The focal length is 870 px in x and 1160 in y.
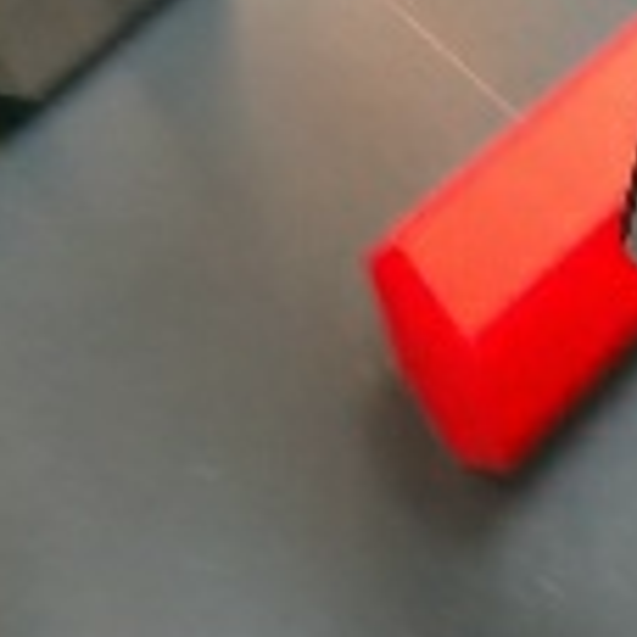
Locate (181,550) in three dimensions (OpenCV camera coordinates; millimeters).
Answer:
(-31, 40, 216)

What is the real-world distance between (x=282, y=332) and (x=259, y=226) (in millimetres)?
27

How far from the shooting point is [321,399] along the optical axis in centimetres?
22.7

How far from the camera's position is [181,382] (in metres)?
0.23

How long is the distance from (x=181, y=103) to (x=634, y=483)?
6.06 inches

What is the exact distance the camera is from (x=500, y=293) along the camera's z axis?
0.18 meters

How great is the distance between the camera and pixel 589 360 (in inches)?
7.70

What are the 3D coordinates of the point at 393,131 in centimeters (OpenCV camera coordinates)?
(2.3, -4.2, 25.7)

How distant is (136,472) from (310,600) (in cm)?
5.0

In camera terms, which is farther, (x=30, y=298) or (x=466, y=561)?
(x=30, y=298)

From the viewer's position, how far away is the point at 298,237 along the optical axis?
0.25 metres

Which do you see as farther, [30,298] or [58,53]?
[58,53]

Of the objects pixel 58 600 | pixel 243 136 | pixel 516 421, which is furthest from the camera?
pixel 243 136

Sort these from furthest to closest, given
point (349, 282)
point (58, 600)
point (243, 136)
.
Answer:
point (243, 136), point (349, 282), point (58, 600)

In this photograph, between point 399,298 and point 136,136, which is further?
point 136,136

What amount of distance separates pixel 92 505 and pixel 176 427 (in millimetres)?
23

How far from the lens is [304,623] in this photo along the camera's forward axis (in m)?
0.21

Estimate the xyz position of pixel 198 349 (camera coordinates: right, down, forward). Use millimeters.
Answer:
(-31, 5, 236)

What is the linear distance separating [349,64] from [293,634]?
129 mm

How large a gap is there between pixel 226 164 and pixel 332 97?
0.117ft

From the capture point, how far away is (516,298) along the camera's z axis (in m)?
0.18

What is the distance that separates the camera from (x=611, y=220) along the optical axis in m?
0.19

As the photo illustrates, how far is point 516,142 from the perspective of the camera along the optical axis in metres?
0.20
